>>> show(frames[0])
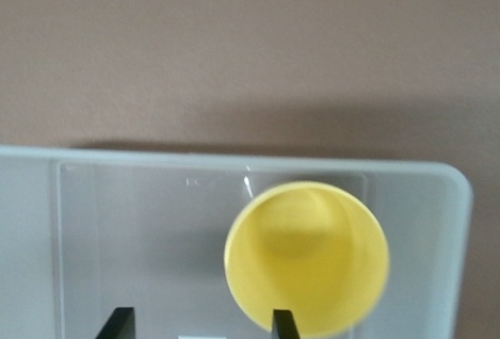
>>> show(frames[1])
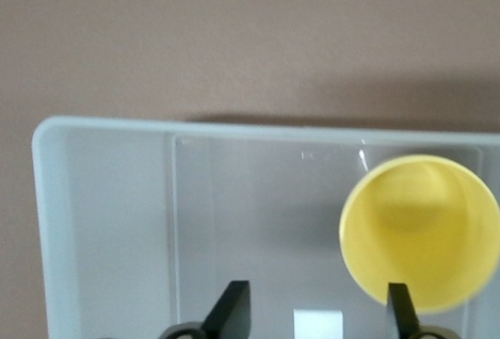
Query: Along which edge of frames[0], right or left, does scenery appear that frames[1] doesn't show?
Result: Right
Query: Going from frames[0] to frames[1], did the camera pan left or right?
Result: Left
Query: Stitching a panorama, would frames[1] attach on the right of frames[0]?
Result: No
